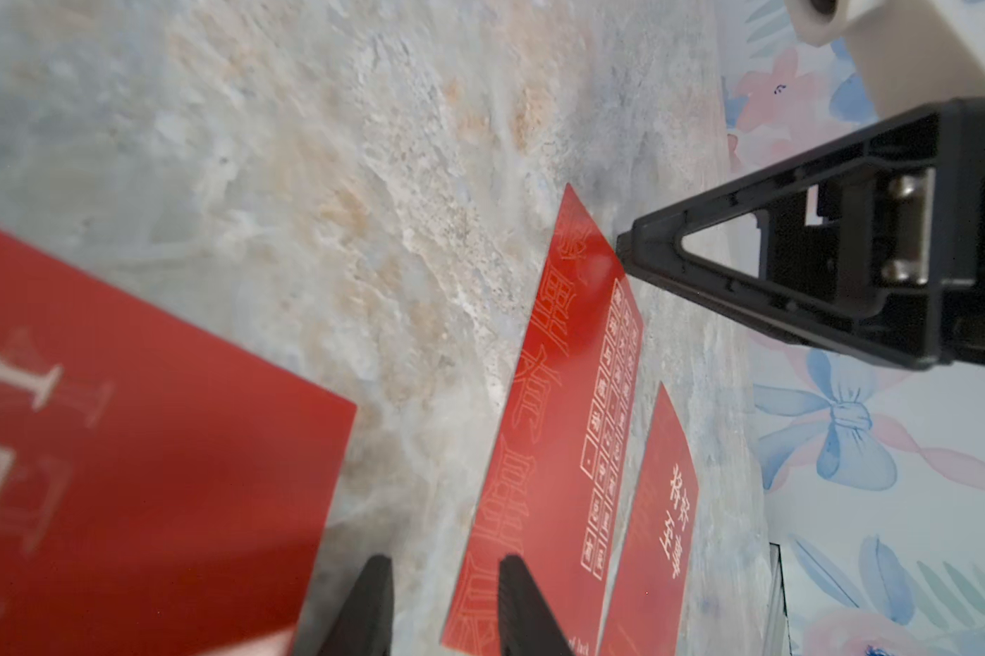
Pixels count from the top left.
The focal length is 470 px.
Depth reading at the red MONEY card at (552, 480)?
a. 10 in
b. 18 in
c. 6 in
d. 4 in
c
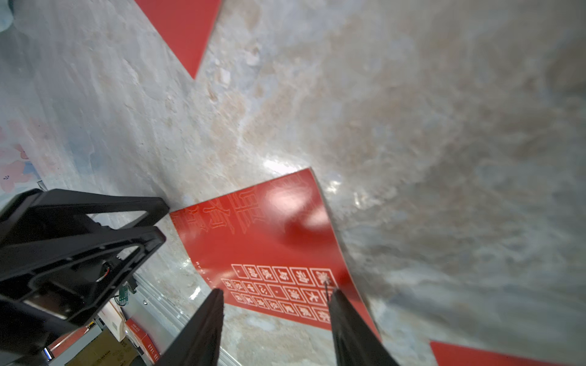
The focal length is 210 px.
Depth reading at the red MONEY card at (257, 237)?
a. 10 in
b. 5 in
b
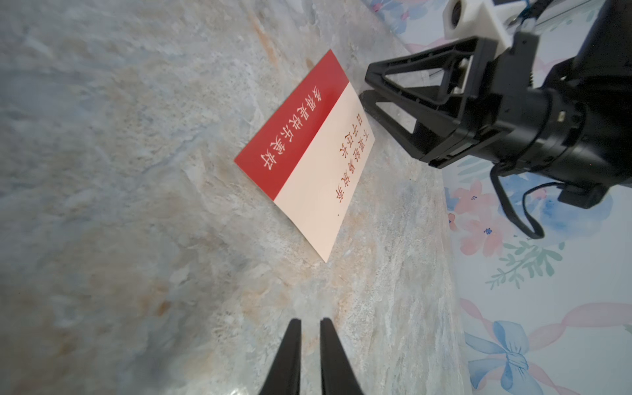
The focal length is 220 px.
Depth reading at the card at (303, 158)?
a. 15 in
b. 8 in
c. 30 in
b
